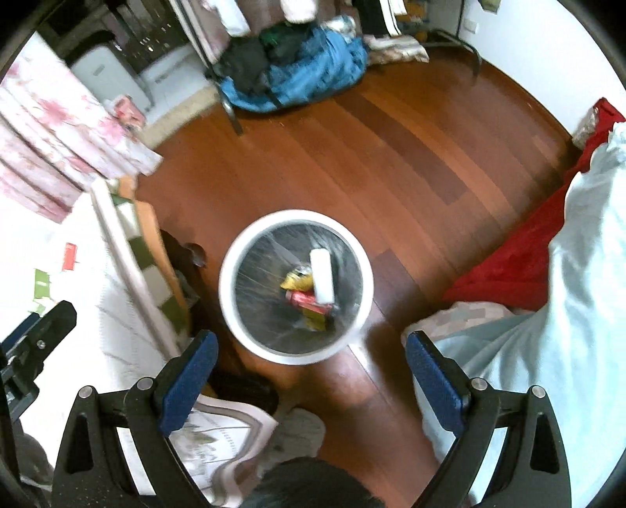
Input: Checking: how far is the yellow wrapper at pixel (297, 279) from the red can at pixel (303, 299)?
Output: About 4.7cm, straight-line.
Input: How broad is the white round trash bin?
Output: Maybe 25.5cm.
Input: Distance between the white round trash bin at pixel (235, 313) and the white box at pixel (323, 279) please
Output: Close to 19.6cm.
Input: Which is at less depth: the white round trash bin or the white box?
Output: The nearer one is the white round trash bin.
Input: depth from camera for the red can
Output: Its depth is about 55.4cm.
